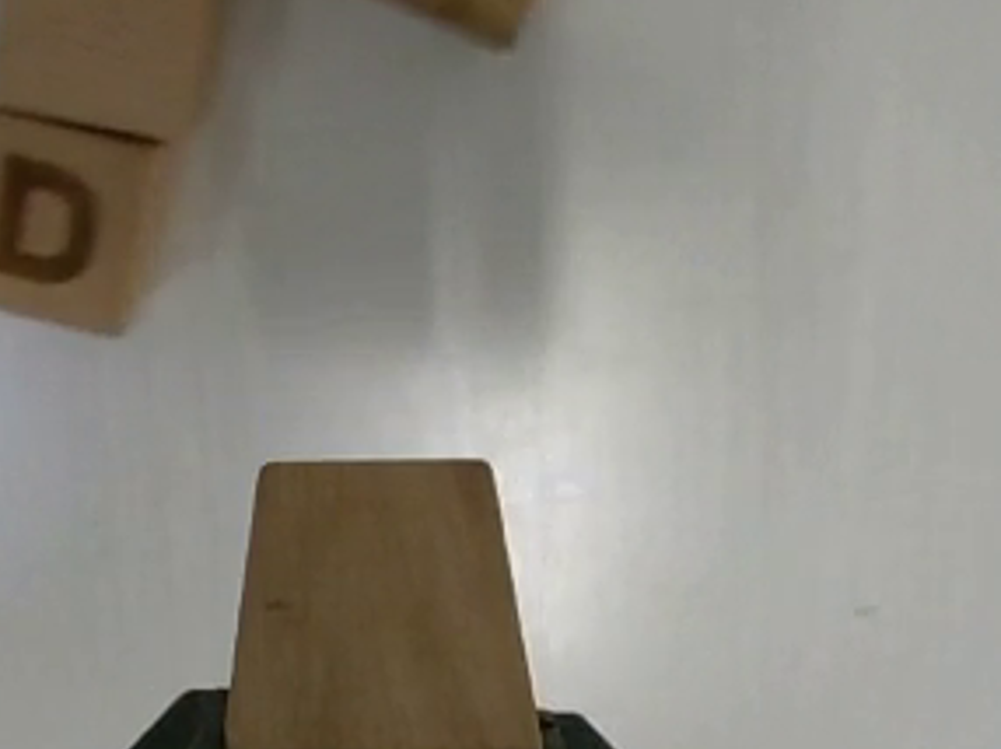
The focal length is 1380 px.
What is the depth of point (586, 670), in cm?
26.8
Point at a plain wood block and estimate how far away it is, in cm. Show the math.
Position in the image: (379, 680)
Edges: (225, 719), (537, 719)
Size in pixels = 537 - 225 = 312 px
Actual size ≈ 2.9 cm
Distance = focal length × actual size / size in pixels = 1380 × 2.9 / 312 = 12.8 cm
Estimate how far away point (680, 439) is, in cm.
24.9
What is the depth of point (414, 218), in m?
0.233
